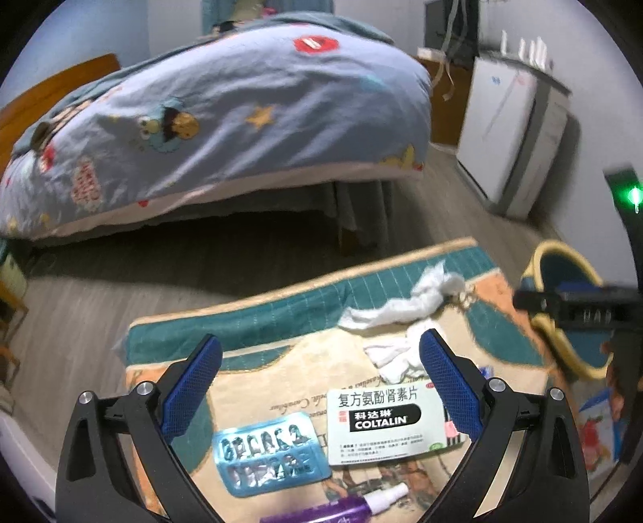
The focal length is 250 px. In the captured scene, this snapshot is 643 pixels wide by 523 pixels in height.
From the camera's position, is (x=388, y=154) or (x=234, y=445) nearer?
(x=234, y=445)

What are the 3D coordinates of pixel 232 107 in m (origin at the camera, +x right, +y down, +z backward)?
(-0.149, -0.266, -0.334)

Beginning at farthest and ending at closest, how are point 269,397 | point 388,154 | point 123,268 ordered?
point 123,268
point 388,154
point 269,397

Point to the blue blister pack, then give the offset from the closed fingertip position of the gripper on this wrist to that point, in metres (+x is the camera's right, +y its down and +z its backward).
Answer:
(270, 454), offset (-0.044, 0.128, -0.035)

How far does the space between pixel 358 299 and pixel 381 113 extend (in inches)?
10.24

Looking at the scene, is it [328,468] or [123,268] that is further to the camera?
[123,268]

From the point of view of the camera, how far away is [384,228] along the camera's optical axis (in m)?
0.557

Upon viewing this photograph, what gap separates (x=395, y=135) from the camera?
0.312 metres

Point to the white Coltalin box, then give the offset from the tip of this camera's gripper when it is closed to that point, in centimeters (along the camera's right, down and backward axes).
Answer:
(387,425), offset (5.6, 10.1, -4.3)

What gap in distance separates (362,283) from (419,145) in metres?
0.232

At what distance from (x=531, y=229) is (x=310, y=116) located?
952 mm

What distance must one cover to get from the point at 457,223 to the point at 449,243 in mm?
484

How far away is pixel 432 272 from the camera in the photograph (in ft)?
0.840

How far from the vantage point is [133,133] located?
0.346 metres

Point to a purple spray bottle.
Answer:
(346, 510)

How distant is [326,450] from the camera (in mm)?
173

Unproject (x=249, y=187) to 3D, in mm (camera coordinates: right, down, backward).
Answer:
(-126, -137, -405)

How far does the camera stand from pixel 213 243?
0.662 meters

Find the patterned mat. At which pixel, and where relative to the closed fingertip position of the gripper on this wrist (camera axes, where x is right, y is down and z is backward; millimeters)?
[306,314], offset (-16, 17, -129)

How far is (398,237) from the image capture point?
2.208 feet

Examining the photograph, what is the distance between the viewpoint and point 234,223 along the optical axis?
2.348ft
